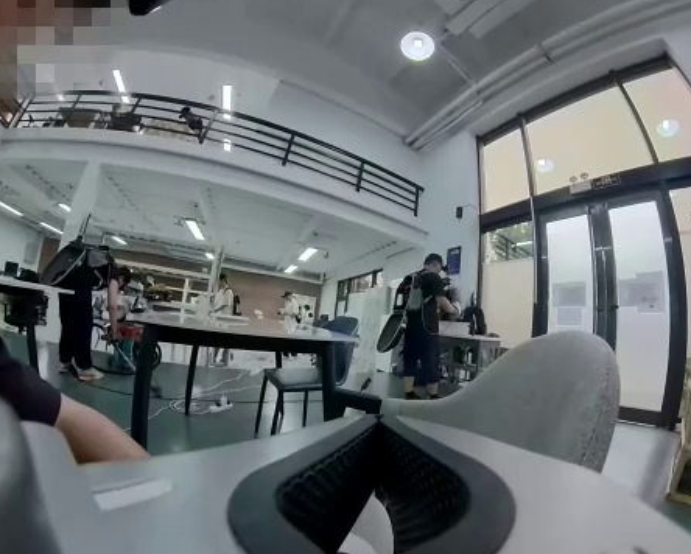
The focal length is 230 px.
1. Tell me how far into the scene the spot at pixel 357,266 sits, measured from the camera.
6.24 meters
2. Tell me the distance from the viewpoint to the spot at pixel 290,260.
6.00 meters
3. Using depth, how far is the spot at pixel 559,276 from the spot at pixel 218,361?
4.85 meters
